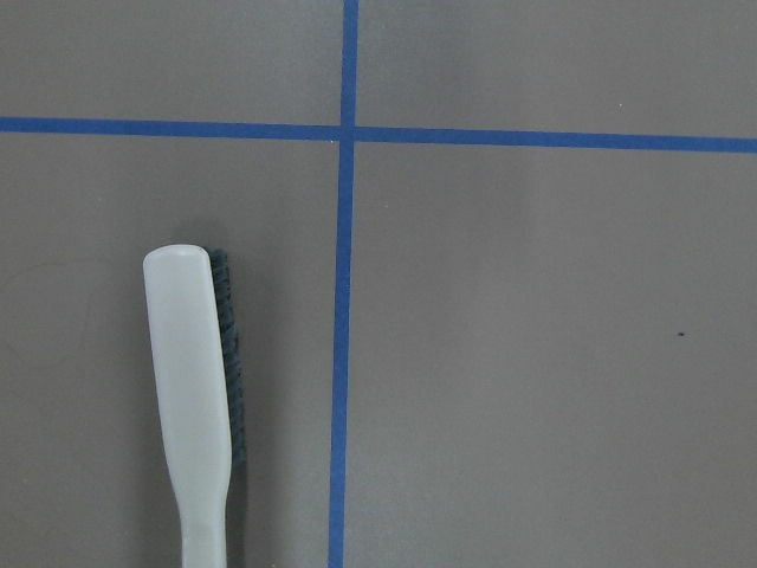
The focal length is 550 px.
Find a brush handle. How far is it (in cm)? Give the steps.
Pixel: (185, 337)
Edges: (160, 410), (226, 403)
Span in the image = √((226 - 160)² + (410 - 403)²) = 66 px
Physical span ≈ 3.7 cm
Depth = focal length · physical span / span in the image = 550 · 3.7 / 66 = 30.8 cm
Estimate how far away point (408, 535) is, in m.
0.364
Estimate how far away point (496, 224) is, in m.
0.371
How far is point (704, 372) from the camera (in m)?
0.371
